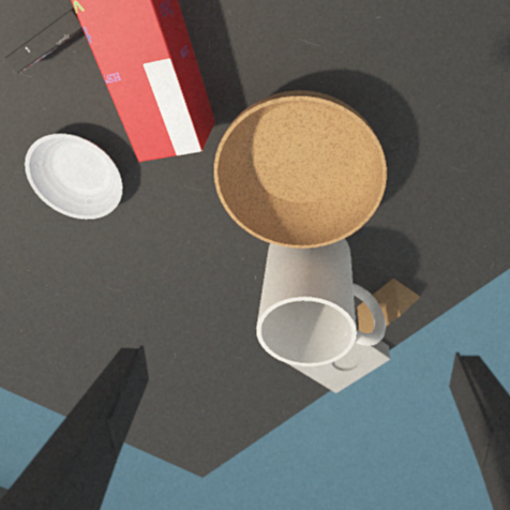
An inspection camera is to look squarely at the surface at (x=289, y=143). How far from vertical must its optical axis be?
roughly 0 deg
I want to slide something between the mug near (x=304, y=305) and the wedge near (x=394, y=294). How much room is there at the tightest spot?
roughly 0.6 cm
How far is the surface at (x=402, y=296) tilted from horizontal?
roughly 90 deg
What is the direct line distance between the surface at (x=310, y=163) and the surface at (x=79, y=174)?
roughly 20.0 cm
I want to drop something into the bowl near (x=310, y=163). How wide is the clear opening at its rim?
roughly 12.2 cm
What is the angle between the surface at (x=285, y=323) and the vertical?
roughly 0 deg
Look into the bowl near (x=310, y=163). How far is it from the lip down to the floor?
roughly 4.0 cm
